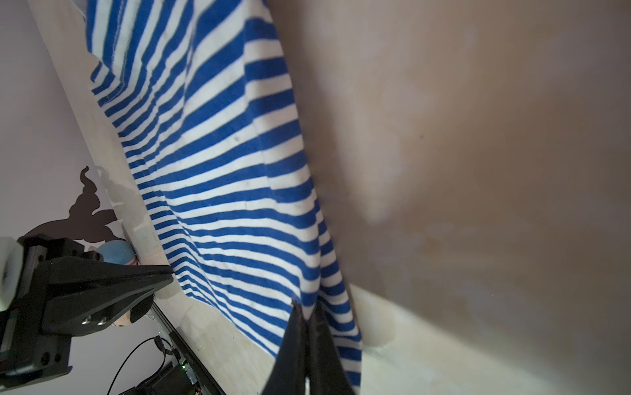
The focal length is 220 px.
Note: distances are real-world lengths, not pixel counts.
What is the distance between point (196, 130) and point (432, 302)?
11.4 centimetres

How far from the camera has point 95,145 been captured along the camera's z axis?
40.3cm

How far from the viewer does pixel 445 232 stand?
0.224 ft

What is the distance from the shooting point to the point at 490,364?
2.86 inches

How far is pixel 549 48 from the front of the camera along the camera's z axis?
44 millimetres

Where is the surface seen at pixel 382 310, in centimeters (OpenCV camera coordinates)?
(3.2, 4.9, 9.5)

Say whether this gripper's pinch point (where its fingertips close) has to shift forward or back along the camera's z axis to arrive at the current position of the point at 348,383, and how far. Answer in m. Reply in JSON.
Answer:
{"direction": "back", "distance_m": 0.038}

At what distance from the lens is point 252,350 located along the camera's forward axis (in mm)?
211

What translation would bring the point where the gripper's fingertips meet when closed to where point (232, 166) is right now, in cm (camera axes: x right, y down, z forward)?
(-3.2, -5.9, 0.3)

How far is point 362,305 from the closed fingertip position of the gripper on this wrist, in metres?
0.028

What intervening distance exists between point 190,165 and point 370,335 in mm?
121

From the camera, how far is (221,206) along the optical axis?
118 millimetres

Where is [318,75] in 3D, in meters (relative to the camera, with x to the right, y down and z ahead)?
(0.004, -0.035, 0.073)

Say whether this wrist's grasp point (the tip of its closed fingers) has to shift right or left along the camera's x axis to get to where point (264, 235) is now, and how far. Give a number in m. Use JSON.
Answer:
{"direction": "left", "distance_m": 0.020}

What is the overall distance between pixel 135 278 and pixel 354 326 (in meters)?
0.205

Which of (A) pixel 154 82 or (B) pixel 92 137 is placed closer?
(A) pixel 154 82

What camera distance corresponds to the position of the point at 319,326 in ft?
0.252

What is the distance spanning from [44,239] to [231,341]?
0.195 metres

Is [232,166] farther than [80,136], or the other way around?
[80,136]

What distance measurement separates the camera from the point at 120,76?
0.139 metres

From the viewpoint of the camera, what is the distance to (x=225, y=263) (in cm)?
14.1

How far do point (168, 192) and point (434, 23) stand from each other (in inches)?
6.66

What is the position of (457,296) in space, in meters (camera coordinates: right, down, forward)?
(0.050, 0.033, 0.073)

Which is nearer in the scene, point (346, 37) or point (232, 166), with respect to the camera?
point (346, 37)

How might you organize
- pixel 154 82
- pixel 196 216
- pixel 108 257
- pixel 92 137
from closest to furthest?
pixel 154 82 → pixel 196 216 → pixel 92 137 → pixel 108 257

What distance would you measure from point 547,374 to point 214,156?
13.4 centimetres

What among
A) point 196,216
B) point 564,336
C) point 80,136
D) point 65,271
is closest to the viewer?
point 564,336
